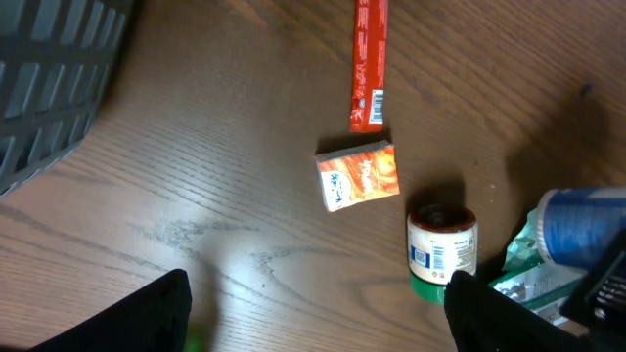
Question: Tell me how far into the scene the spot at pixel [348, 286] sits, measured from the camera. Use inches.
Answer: I'd estimate 14.4 in.

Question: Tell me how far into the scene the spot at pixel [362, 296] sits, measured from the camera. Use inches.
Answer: I'd estimate 14.7 in.

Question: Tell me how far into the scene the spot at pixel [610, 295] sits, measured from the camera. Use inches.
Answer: I'd estimate 8.7 in.

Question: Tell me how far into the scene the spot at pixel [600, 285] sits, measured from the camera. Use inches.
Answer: I'd estimate 8.9 in.

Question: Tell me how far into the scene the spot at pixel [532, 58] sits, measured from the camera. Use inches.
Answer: I'd estimate 12.8 in.

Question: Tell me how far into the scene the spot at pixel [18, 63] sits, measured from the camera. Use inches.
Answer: I'd estimate 5.3 in.

